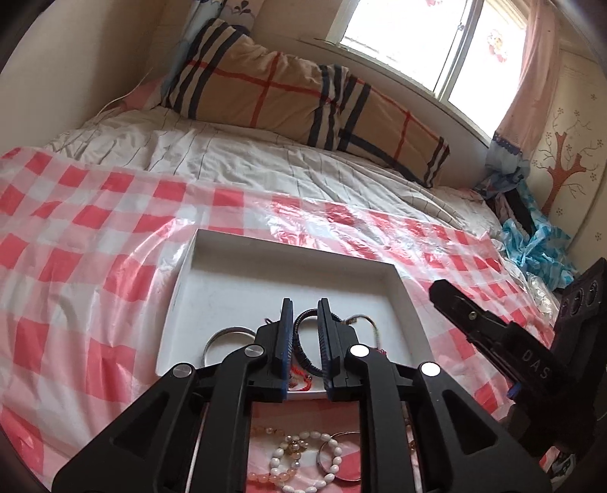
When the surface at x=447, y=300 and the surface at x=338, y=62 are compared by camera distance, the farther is the surface at x=338, y=62.
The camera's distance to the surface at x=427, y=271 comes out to 43.0cm.
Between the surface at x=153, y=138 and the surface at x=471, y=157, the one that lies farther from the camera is the surface at x=471, y=157.
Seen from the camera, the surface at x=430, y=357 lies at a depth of 23.2cm.
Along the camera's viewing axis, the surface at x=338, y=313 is 28.6cm out.
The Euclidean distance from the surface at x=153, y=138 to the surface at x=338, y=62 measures 77.1cm.
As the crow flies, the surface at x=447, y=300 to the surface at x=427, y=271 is 33.7cm.
